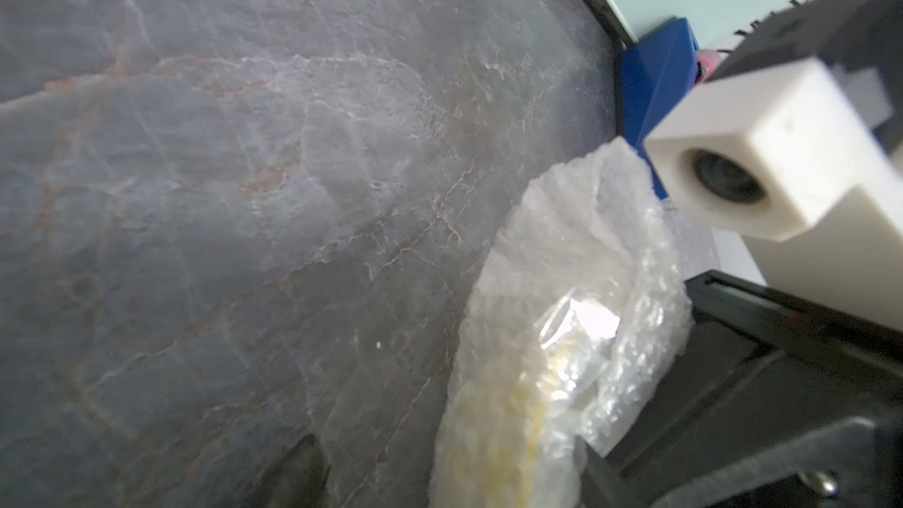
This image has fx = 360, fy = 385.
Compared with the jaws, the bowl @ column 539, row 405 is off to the right.
